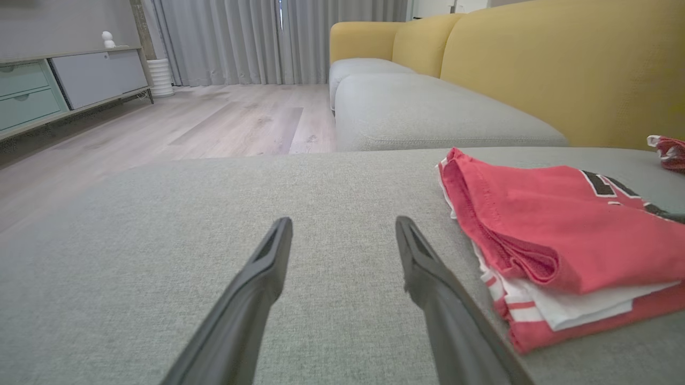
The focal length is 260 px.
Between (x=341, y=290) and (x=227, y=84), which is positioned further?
(x=227, y=84)

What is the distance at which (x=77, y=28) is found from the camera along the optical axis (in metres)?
1.942

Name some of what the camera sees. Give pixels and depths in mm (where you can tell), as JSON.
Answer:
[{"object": "wooden floor", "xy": [214, 117], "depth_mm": 1994}, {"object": "low cabinet", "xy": [54, 86]}]

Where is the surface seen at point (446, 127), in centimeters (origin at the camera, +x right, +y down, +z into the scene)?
(24.7, -18.3, 61.7)

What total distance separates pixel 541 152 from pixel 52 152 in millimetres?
2298

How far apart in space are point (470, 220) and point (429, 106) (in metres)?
0.614

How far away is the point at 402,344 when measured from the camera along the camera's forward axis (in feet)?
0.507

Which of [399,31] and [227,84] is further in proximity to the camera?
[227,84]

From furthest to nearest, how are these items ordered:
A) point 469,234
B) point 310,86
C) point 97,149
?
point 310,86, point 97,149, point 469,234

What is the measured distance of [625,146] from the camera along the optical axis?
57.6 cm

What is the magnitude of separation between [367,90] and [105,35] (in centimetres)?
261.8

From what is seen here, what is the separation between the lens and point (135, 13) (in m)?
2.388

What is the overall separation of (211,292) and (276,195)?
129 mm

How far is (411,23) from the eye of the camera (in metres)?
2.064

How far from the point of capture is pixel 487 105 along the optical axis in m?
0.772

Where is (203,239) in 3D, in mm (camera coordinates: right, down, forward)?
(-124, 31, 229)

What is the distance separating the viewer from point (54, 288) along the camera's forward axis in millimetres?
189

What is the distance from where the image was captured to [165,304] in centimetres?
17.6
